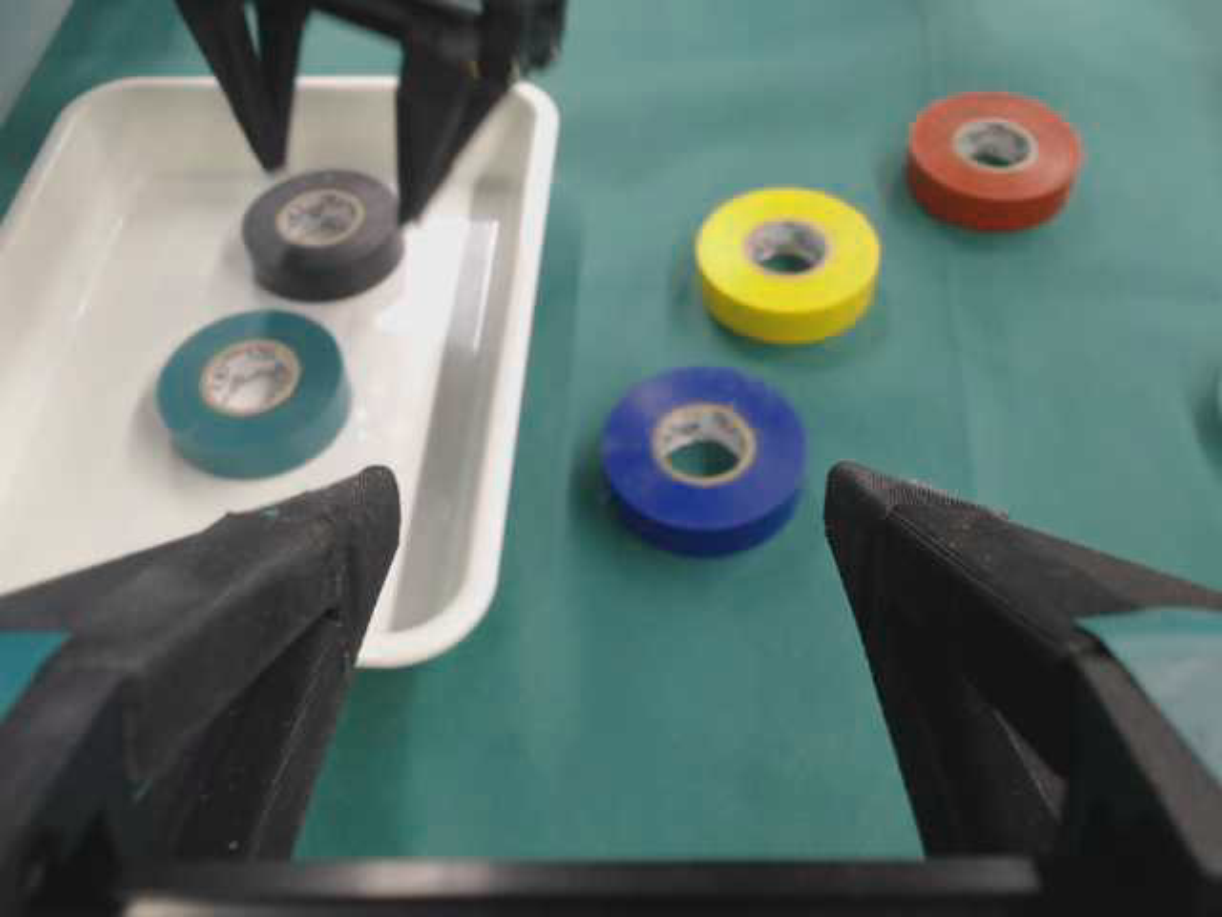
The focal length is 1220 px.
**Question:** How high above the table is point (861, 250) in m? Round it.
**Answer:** Measured up from the table, point (861, 250) is at 0.02 m.

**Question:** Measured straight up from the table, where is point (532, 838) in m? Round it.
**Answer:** Point (532, 838) is 0.00 m above the table.

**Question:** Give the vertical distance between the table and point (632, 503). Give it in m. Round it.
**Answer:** Point (632, 503) is 0.02 m above the table.

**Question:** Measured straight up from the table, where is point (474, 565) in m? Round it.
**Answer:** Measured up from the table, point (474, 565) is at 0.04 m.

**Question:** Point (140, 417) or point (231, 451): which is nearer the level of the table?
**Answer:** The one that's lower is point (140, 417).

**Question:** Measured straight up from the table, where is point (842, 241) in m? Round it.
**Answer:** Point (842, 241) is 0.02 m above the table.

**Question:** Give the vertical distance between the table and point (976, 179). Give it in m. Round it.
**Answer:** Point (976, 179) is 0.02 m above the table.

